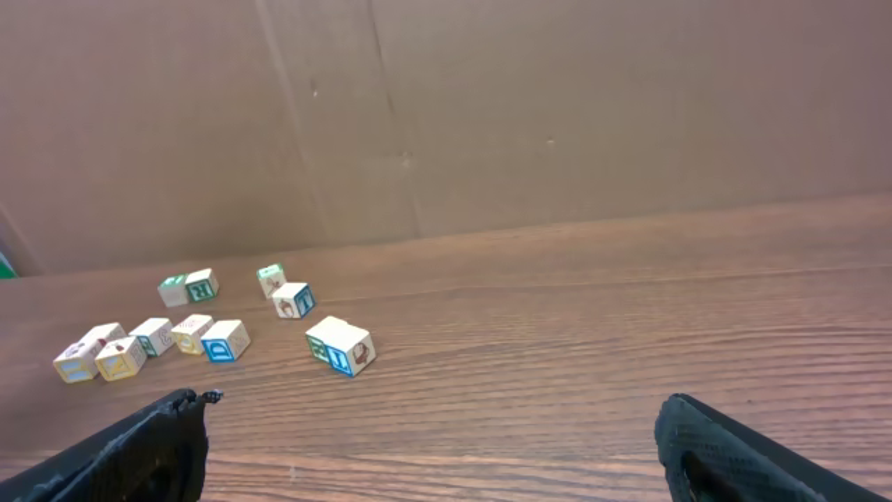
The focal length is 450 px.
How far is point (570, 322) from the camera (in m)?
0.415
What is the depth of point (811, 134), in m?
0.518
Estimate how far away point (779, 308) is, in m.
0.377
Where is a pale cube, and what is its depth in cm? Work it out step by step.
Pixel: (154, 332)
Edge pixels: (144, 322), (168, 348)
Apparent span = √((168 - 144)² + (348 - 322)²) = 35 px
Real span ≈ 3.8 cm
Depth = focal length × real span / apparent span = 450 × 3.8 / 35 = 48.9 cm
